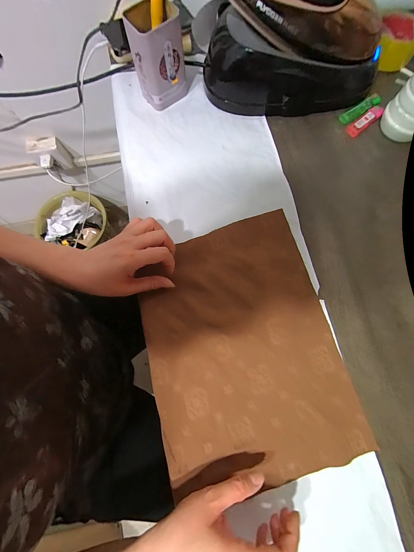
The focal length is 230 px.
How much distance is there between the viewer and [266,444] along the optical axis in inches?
11.66

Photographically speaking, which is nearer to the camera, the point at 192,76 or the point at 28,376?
the point at 28,376

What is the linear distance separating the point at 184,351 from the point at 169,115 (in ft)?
1.34

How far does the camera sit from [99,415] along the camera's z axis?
0.32 metres

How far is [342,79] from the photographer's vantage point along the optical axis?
0.39m

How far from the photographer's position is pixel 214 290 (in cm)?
34.2

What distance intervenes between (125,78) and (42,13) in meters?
0.20

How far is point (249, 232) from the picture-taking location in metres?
0.37

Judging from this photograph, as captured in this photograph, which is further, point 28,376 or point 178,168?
point 178,168

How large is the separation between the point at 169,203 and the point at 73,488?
1.476 feet

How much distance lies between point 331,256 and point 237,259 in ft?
0.49

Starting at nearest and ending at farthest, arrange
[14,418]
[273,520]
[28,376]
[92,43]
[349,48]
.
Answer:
[14,418] < [28,376] < [273,520] < [349,48] < [92,43]

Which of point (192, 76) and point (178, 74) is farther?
point (192, 76)

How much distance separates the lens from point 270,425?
30.0 centimetres

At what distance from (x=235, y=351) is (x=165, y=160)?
1.080 feet

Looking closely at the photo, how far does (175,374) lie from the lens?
31.3 centimetres

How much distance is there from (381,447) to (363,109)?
1.733 feet

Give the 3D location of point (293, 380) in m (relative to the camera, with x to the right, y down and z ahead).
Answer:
(0.117, 0.140, 0.312)

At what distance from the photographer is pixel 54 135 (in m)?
0.67

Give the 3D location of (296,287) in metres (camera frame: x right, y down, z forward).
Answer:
(0.133, 0.018, 0.347)

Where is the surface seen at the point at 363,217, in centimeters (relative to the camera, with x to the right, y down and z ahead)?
(25.6, -9.5, 38.1)

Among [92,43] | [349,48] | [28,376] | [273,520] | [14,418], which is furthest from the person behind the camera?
[92,43]

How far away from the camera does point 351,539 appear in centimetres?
27.2
